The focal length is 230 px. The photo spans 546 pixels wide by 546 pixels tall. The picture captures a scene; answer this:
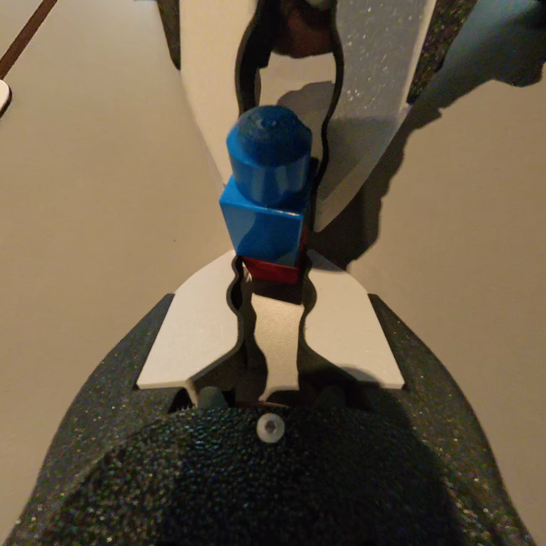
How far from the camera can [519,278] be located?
0.144m

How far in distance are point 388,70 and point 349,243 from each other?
0.100 meters

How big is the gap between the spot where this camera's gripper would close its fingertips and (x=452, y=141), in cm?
16.9

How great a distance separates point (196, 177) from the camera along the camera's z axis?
0.184m

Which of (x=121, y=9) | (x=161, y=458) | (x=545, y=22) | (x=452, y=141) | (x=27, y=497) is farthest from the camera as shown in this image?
(x=121, y=9)

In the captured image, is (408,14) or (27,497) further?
(27,497)

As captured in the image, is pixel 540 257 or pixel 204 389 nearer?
pixel 204 389

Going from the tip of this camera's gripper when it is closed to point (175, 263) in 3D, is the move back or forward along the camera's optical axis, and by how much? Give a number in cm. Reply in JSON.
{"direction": "forward", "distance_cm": 2.0}

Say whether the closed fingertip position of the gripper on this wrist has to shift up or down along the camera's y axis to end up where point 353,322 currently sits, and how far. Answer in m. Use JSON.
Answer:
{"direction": "down", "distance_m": 0.027}

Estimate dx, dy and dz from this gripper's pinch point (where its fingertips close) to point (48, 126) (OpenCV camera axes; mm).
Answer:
(-208, -126, 68)

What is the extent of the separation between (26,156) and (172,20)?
228mm

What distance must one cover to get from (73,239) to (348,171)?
0.202 meters

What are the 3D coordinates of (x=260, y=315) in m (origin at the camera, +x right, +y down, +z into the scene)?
(-0.008, 0.028, 0.149)

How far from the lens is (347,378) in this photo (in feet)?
0.212

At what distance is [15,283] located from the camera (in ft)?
0.551

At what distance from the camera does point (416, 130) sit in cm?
18.2

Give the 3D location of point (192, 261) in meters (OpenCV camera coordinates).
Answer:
(-0.058, -0.008, 0.163)

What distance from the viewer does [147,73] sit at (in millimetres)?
223

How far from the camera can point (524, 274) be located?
144 mm

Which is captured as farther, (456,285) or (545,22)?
(545,22)

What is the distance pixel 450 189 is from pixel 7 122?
391 millimetres

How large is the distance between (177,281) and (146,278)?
0.024m

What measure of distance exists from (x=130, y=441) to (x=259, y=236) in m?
0.073

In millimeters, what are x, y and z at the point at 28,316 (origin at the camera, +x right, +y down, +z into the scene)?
(-171, 30, 160)

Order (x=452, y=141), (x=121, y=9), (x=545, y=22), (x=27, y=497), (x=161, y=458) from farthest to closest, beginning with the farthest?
(x=121, y=9) → (x=545, y=22) → (x=452, y=141) → (x=27, y=497) → (x=161, y=458)

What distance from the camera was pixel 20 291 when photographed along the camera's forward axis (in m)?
0.166

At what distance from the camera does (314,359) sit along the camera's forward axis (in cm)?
7.0
